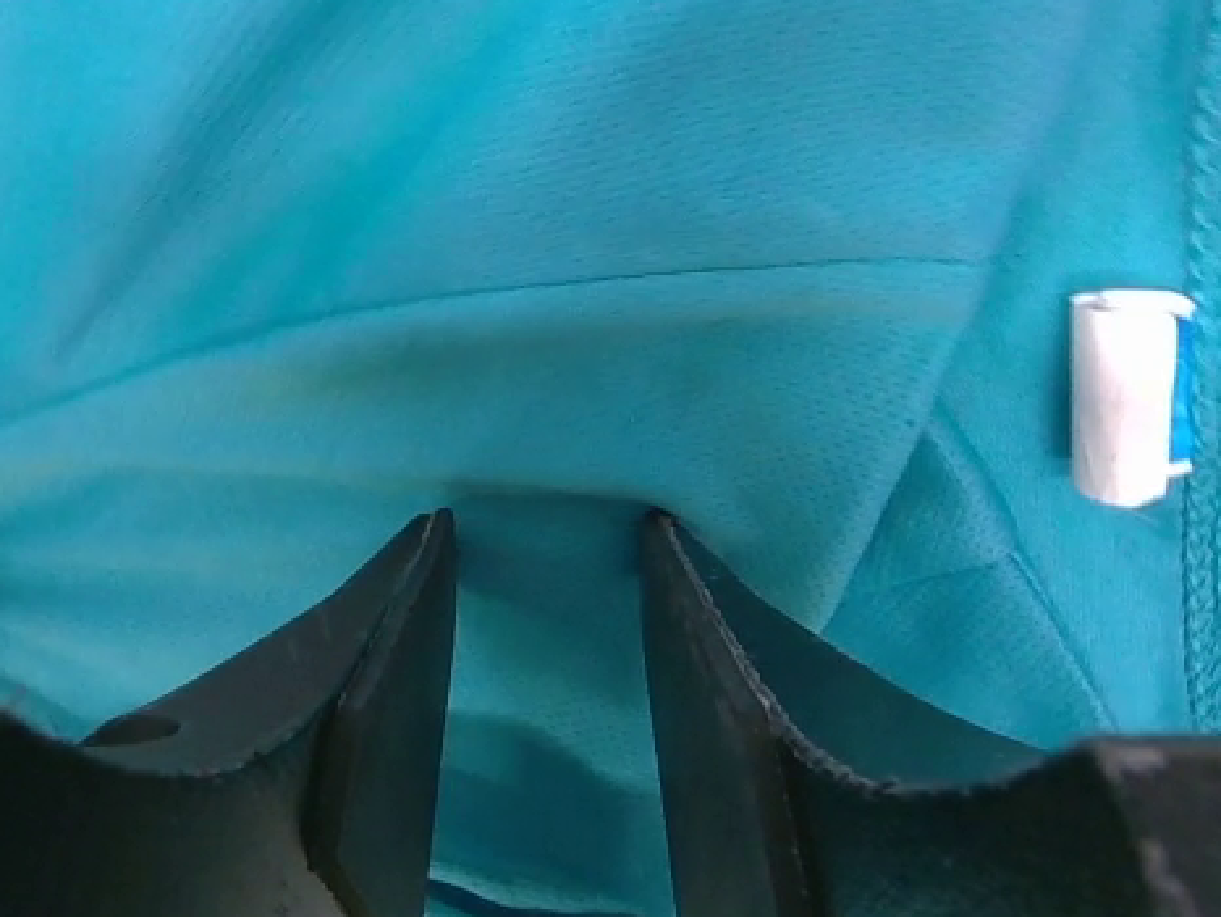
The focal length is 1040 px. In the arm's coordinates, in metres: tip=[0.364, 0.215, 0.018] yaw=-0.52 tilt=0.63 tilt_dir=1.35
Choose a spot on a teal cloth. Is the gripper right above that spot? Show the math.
Teal cloth: at (234, 171)
Going straight down, the gripper lands at: (545, 540)
Gap right in the picture ≈ -0.040 m
Gap up in the picture ≈ 0.052 m
Picture right, in the arm's axes = (cos(yaw), sin(yaw)) = (cos(-0.52), sin(-0.52)) = (0.868, -0.497)
Picture up, in the arm's axes = (-sin(yaw), cos(yaw)) = (0.497, 0.868)
Move = gap right × picture right + gap up × picture up = -0.040 × (0.868, -0.497) + 0.052 × (0.497, 0.868) = (-0.009, 0.065) m
Goal = tip + move = (0.364, 0.215) + (-0.009, 0.065) = (0.355, 0.280) m
Length of the move = √((-0.009)² + 0.065²) = 0.066 m
Lined up (within 0.02 m)? 0.066 ≥ 0.02, so no
